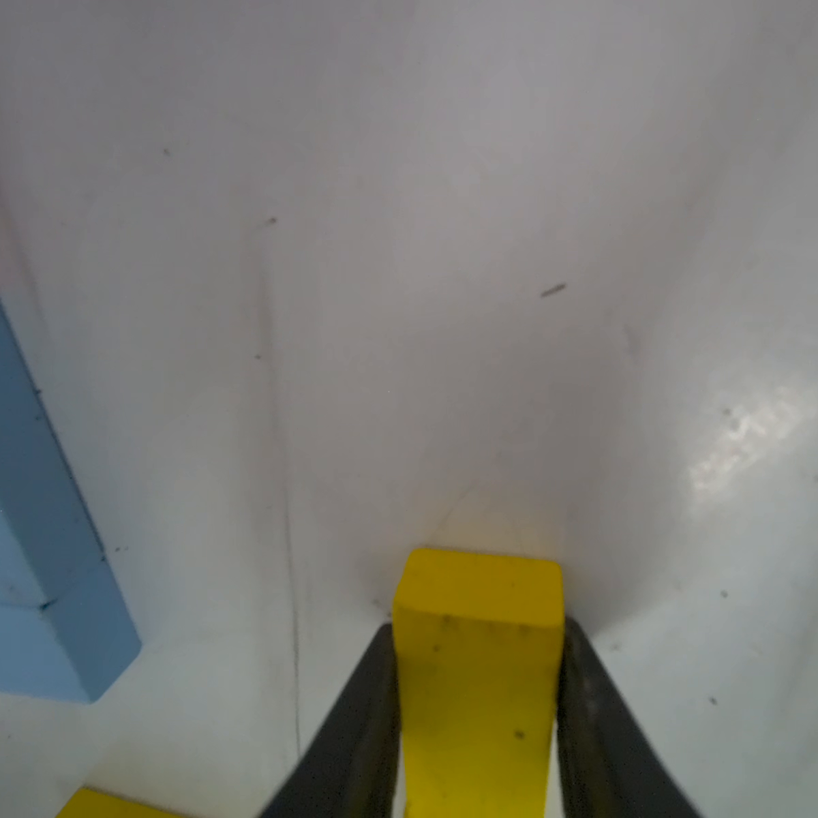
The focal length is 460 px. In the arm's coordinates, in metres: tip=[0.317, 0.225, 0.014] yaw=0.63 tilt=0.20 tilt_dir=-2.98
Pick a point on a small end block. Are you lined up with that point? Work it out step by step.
Small end block: pixel (478, 601)
Spot straight below the gripper: (478, 653)
Offset right in the image ≈ 0.001 m
Offset up in the image ≈ 0.019 m
Image right, in the arm's axes = (cos(yaw), sin(yaw)) = (cos(0.63), sin(0.63)) = (0.808, 0.589)
Image up, in the arm's axes = (-sin(yaw), cos(yaw)) = (-0.589, 0.808)
Move = offset right * image right + offset up * image up = 0.001 * (0.808, 0.589) + 0.019 * (-0.589, 0.808) = (-0.010, 0.016) m
Goal = tip + move = (0.317, 0.225) + (-0.010, 0.016) = (0.307, 0.241) m
Length of the move = sqrt((-0.010)^2 + 0.016^2) = 0.019 m
Lined up (within 0.02 m)? 0.019 < 0.02, so yes
